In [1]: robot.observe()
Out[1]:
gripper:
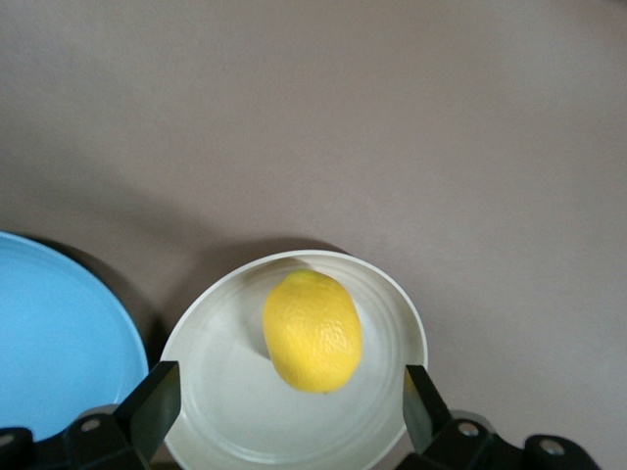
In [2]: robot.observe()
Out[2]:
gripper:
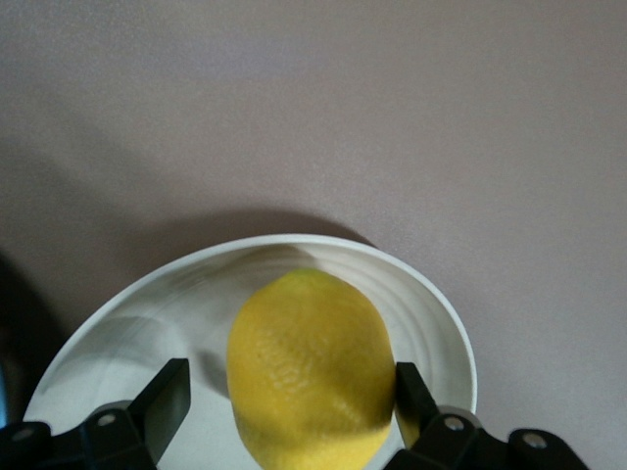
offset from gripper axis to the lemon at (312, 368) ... Right 0.4 inches, then up 1.0 inches.
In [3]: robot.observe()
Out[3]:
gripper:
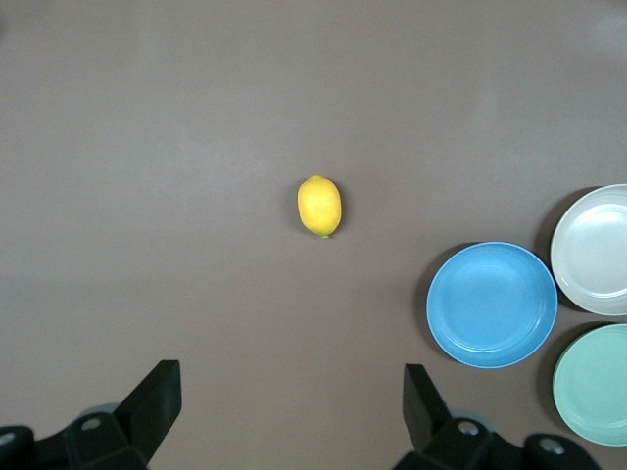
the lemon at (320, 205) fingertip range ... 15.5 inches.
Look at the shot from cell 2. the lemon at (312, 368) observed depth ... 4.8 inches.
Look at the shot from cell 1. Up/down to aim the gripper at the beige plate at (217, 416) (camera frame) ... Down.
